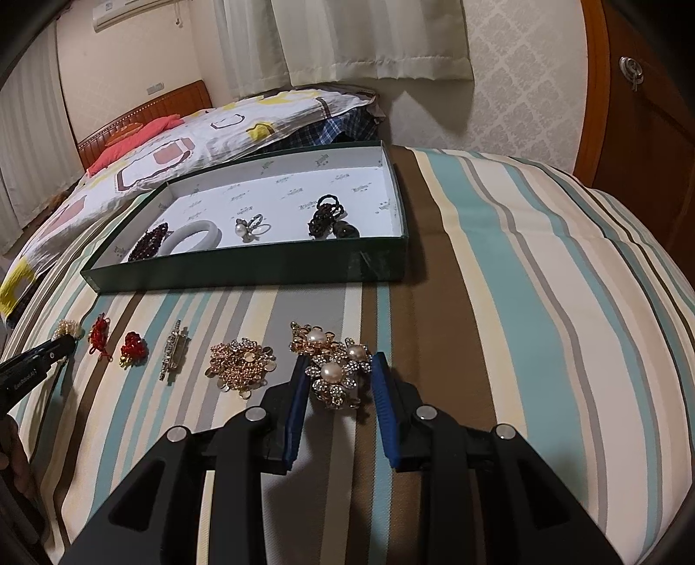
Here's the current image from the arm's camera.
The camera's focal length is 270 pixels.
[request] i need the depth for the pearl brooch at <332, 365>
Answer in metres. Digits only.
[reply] 0.114
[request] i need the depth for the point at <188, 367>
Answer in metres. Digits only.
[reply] 0.141
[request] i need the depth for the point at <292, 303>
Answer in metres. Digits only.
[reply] 0.166
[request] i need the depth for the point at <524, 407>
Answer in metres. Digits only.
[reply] 0.100
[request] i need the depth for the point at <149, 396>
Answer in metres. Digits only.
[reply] 0.128
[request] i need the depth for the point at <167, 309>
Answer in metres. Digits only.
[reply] 0.178
